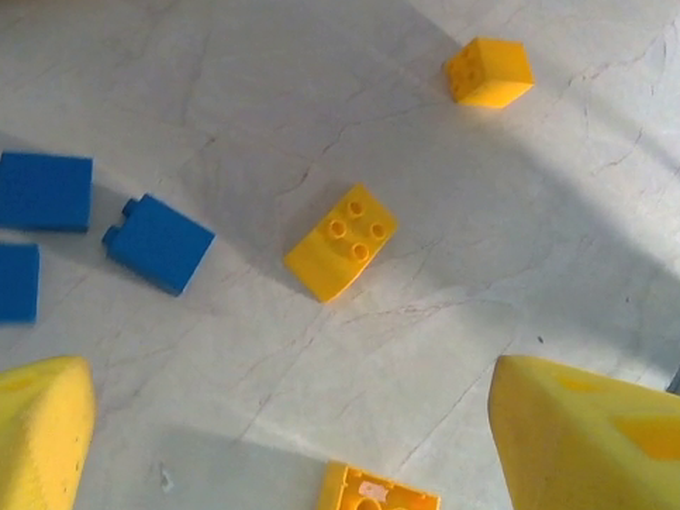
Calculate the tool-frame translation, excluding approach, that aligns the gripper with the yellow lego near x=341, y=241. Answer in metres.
It's 0.026 metres to the right and 0.077 metres down.

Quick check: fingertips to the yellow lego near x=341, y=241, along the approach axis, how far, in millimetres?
That'd be 165 millimetres.

